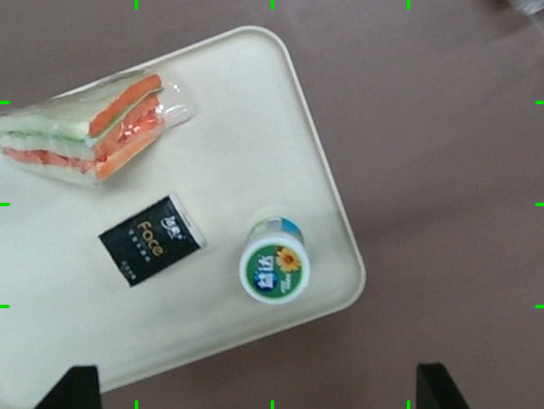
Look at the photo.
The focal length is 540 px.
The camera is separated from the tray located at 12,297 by fifty-two centimetres.
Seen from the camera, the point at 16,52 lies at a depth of forty-seven centimetres.
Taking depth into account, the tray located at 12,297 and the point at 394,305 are thirty-six centimetres apart.
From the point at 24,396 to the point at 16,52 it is thirty-three centimetres.
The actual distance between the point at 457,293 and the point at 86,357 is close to thirty-six centimetres.
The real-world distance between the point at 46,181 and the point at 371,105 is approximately thirty centimetres.
